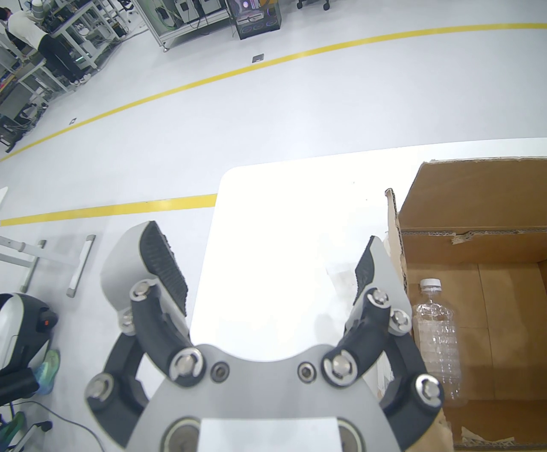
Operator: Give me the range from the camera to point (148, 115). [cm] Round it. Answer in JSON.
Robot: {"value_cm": 206}
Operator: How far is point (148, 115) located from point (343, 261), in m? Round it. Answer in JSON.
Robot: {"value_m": 2.48}
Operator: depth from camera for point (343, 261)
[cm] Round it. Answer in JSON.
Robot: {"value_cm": 42}
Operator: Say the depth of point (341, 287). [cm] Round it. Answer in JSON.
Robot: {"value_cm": 41}
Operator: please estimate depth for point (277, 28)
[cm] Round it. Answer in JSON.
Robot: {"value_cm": 211}
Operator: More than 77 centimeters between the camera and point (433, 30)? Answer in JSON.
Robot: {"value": true}
